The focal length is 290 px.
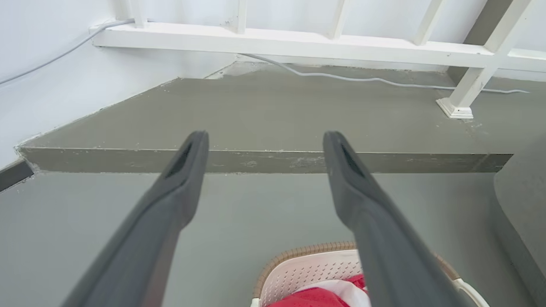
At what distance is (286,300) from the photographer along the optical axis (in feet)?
1.409

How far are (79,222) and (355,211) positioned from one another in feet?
1.979

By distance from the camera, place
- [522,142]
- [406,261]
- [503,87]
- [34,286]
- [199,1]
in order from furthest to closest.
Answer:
[503,87], [522,142], [199,1], [34,286], [406,261]

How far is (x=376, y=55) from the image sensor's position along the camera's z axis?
60.0 centimetres

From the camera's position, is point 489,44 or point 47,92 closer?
point 47,92

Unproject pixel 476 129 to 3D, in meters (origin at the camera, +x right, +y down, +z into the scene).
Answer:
(0.523, -0.064, 0.755)

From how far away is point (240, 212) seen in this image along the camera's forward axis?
0.590 m

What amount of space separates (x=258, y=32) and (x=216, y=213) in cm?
37.4

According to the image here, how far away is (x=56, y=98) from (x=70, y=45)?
4.43 inches

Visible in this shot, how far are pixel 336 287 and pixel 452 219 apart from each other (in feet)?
1.138

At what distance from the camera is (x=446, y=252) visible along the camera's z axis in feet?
1.944

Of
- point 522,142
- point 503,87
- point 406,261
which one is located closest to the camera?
point 406,261

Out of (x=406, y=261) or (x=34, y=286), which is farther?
(x=34, y=286)

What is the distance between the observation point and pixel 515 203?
526mm

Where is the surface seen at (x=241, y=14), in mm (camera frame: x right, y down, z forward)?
(-59, -261, 511)

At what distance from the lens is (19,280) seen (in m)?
0.451

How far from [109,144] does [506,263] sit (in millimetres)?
822

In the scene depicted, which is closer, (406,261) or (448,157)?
(406,261)

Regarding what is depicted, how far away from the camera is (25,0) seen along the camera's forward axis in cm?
38.0

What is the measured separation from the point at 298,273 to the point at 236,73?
54.3 cm

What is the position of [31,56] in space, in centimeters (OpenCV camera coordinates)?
(-41.0, -16.2, 43.6)

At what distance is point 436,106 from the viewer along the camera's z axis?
79.8cm

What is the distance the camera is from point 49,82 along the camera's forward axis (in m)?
0.486
